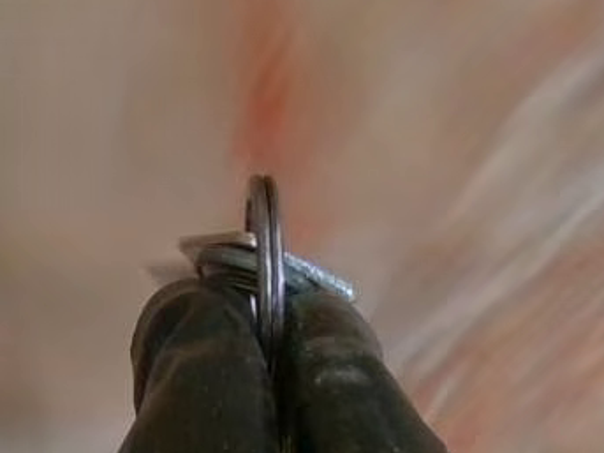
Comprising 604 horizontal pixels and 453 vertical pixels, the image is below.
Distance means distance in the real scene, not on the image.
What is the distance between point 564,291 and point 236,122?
0.166m

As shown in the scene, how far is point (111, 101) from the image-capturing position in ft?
0.468

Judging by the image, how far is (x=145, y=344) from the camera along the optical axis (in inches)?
3.18

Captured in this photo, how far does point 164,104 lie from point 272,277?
7.0cm

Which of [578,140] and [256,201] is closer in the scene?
[256,201]

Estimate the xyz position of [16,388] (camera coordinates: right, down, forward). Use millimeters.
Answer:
(-83, 47, 198)

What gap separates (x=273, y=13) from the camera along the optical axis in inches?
5.61

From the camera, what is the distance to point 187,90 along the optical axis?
0.148 metres

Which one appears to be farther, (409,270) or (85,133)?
(409,270)

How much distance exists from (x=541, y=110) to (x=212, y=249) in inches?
4.76

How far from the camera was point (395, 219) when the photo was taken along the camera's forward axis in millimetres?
205

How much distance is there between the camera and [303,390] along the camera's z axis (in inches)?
2.72

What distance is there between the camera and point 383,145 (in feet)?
0.591

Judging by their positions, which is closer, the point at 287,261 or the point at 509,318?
the point at 287,261

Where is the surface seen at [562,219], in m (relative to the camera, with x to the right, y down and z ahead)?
(0.081, -0.002, 0.236)

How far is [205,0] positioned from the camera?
5.32 inches

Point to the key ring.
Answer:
(263, 251)

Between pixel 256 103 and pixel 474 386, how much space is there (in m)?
0.205
